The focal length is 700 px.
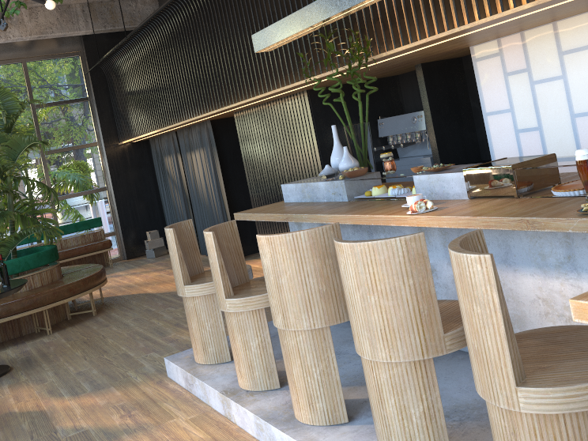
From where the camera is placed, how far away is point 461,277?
223 centimetres

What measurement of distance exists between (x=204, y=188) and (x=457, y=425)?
25.4 feet

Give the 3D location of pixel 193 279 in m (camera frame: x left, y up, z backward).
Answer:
(0.71, -0.41, -5.11)

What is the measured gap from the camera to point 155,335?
6.78m

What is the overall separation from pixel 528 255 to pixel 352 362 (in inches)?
54.8

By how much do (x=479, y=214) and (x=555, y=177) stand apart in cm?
40

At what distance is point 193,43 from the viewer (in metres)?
8.49

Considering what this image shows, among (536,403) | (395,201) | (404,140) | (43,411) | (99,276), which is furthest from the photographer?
(99,276)

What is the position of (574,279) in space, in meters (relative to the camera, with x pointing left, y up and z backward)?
(-1.32, -0.28, -3.30)

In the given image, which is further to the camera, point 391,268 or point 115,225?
point 115,225

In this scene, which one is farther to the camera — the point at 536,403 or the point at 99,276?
the point at 99,276

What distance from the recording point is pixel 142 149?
12.7 meters

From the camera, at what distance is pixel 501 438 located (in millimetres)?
2299

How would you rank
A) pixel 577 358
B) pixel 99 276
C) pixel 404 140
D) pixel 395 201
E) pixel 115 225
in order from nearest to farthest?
pixel 577 358
pixel 395 201
pixel 404 140
pixel 99 276
pixel 115 225

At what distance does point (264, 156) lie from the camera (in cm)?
862

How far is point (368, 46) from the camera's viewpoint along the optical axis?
514 cm

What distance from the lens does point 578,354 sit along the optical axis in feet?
7.45

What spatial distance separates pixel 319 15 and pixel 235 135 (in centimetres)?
564

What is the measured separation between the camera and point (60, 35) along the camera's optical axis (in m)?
11.5

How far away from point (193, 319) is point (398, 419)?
240cm

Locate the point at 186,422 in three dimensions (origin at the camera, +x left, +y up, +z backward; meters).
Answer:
(0.64, -1.21, -4.45)

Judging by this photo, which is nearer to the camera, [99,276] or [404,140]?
[404,140]

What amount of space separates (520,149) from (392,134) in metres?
1.98
